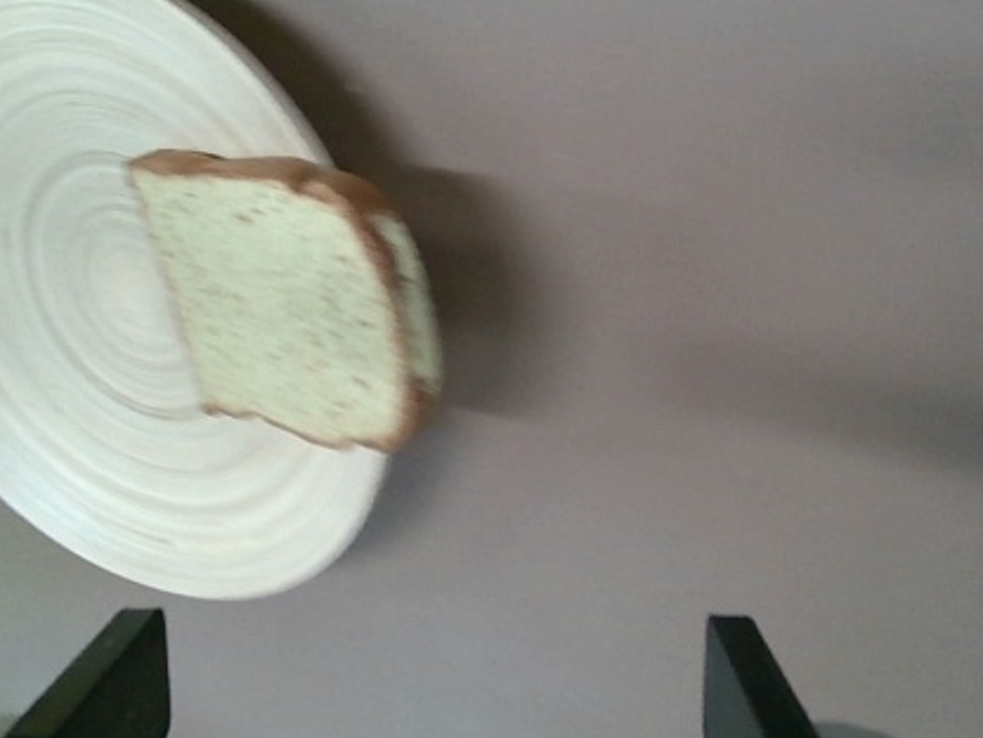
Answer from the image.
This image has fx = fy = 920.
Consider the bread seen at <291, 261>. Is the pale wooden plate seen at <8, 79> to its right or its left in the image?
=> Left
If the gripper travels 0.3 m the way it's pointing, do its fingertips stop short of the point level with the bread seen at <291, 261>?
=> Nope
To bring the pale wooden plate seen at <8, 79> over to the bread seen at <291, 261>, does the robot need to move it down or up in the image?
=> Down
